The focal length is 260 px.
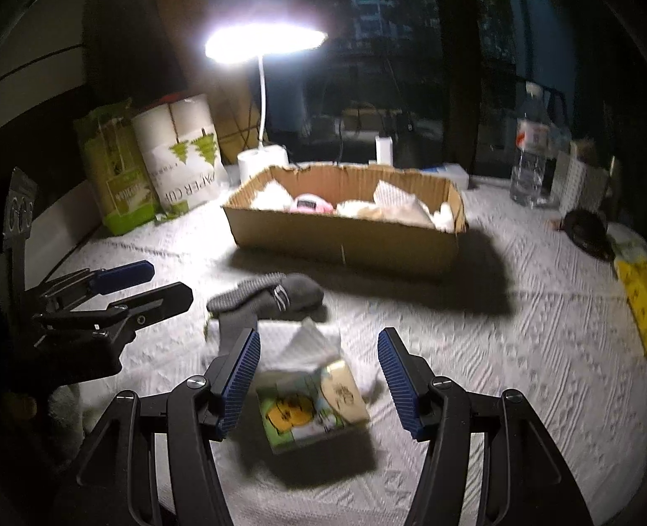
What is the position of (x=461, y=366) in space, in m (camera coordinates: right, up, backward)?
(0.110, -0.083, -0.173)

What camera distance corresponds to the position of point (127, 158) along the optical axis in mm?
337

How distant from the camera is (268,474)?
125 millimetres

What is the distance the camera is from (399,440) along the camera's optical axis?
13.8 centimetres

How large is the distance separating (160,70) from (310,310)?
1.961ft

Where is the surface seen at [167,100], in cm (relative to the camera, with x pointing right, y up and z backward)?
(-26.8, 28.3, -32.0)

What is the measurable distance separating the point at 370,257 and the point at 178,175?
0.354 m

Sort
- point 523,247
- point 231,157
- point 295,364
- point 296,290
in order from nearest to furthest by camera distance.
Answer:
point 295,364 → point 296,290 → point 523,247 → point 231,157

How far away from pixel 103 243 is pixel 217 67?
439mm

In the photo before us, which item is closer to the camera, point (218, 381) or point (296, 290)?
point (218, 381)

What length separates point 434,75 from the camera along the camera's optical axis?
39.7 centimetres

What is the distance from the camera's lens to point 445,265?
230mm

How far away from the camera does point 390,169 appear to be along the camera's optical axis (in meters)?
0.313

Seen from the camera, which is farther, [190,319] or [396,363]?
[190,319]

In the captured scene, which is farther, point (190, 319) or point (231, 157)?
point (231, 157)

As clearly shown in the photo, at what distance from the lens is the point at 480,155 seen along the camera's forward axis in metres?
0.466

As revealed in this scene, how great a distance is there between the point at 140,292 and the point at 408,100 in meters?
0.586

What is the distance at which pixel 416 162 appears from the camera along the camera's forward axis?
0.412 meters

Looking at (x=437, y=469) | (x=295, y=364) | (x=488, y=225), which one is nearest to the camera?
(x=437, y=469)

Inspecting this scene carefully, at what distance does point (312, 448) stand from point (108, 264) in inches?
16.68

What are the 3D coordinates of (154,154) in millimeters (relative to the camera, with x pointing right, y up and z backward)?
(-285, 184, -339)

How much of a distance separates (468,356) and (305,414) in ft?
0.453

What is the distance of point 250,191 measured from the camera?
332 mm
